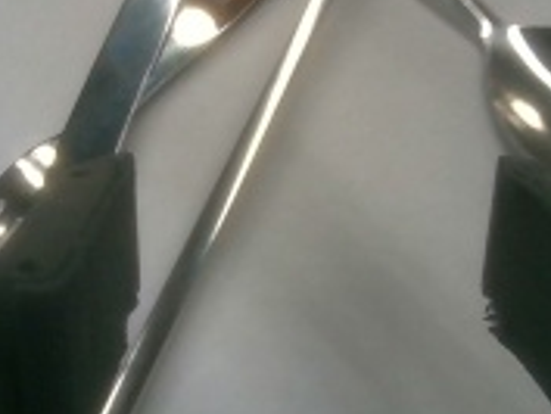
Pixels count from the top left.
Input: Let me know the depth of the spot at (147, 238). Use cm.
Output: 15.4 cm
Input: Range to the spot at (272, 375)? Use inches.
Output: 5.7 in
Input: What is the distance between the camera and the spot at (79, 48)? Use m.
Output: 0.167 m
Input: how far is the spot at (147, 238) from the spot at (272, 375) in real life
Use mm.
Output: 41 mm
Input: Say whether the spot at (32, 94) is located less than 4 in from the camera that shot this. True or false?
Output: false
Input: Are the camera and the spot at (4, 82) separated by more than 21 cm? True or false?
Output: false
